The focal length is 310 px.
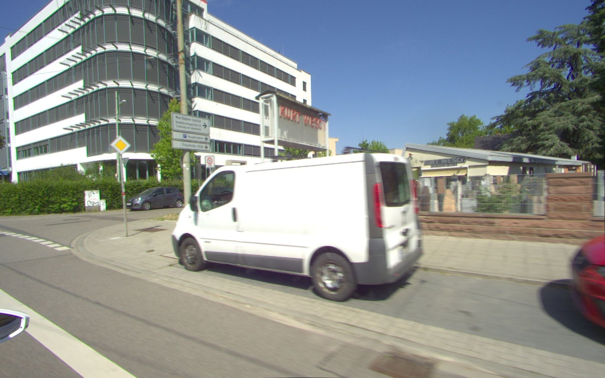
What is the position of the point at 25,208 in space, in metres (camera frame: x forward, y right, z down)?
(19.36, -17.35, 0.83)

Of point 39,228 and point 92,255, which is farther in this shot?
point 39,228

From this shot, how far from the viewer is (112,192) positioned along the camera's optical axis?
71.6 ft

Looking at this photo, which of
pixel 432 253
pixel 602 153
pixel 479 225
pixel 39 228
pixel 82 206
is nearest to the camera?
pixel 432 253

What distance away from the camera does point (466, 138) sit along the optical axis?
3086 inches

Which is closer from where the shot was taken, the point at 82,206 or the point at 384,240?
the point at 384,240

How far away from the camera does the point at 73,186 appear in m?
20.2

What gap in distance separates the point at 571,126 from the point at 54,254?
55.2 m

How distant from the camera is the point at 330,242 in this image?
4.16 metres

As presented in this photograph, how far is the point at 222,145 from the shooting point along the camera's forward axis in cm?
4489

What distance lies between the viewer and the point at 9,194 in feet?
62.7

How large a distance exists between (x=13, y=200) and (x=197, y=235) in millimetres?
20758

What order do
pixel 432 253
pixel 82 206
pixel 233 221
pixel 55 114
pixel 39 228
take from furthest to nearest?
1. pixel 55 114
2. pixel 82 206
3. pixel 39 228
4. pixel 432 253
5. pixel 233 221

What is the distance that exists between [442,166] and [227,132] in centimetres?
2835

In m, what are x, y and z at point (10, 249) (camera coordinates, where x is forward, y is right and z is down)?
(8.22, -7.76, 1.38)

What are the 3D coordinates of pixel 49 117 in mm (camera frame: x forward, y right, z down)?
(34880, -28546, -8322)

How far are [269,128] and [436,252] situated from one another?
7974 mm

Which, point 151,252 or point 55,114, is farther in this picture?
point 55,114

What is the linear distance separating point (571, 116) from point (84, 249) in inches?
2268

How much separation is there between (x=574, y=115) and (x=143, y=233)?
55.1 meters

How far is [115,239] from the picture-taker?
30.7 feet

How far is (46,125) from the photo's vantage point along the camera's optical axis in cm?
3542

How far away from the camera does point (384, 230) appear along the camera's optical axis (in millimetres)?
5302
